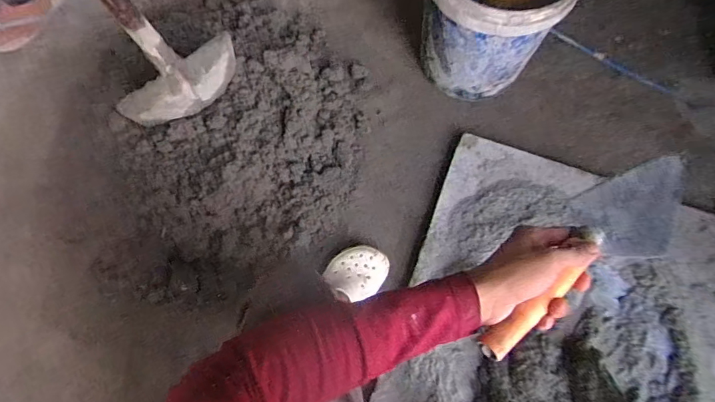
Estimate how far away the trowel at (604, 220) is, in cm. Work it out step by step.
Opposite edges: (480, 336), (679, 206)
Physical size ≈ 24.0 cm
Size in the image = √((679 - 480)² + (336 - 206)²) = 238 px
Focal length ≈ 430 px
Distance from the camera = focal length · physical size / size in the image = 430 · 24.0 / 238 = 43.4 cm
